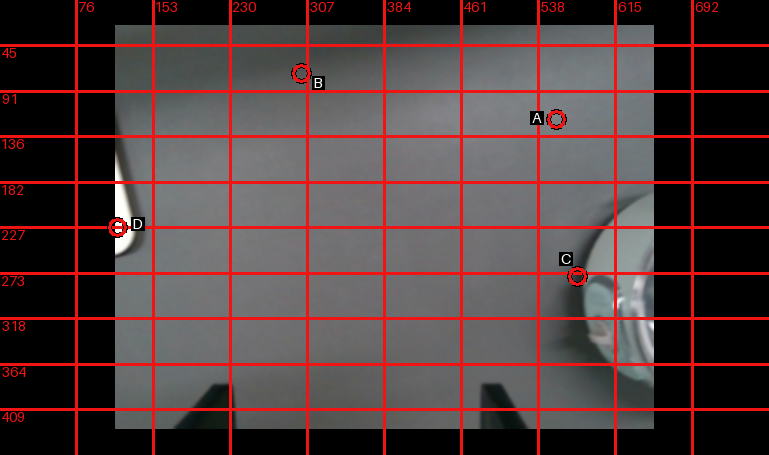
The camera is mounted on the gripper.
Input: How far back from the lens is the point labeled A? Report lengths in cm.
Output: Approx. 54.2 centimeters.
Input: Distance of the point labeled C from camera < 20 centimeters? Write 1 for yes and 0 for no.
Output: 0
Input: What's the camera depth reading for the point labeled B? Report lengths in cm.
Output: Approx. 55.6 centimeters.
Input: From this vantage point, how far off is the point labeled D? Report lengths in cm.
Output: Approx. 57.2 centimeters.
